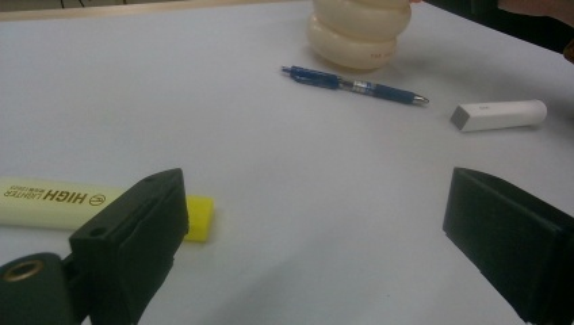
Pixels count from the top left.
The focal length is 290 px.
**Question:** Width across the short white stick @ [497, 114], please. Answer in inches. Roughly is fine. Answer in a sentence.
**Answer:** The span of the short white stick @ [497, 114] from edge to edge is 1 in.

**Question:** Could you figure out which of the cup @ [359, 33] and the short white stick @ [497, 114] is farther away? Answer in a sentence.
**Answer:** Of the pair the cup @ [359, 33] and the short white stick @ [497, 114], the one farther out is the cup.

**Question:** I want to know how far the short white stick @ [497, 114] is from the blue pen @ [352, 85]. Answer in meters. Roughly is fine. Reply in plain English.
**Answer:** Straight-line distance, the short white stick @ [497, 114] to the blue pen @ [352, 85]: 0.13 m.

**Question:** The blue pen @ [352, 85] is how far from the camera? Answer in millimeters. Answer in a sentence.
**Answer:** The range from the camera to the blue pen @ [352, 85] is 283 mm.

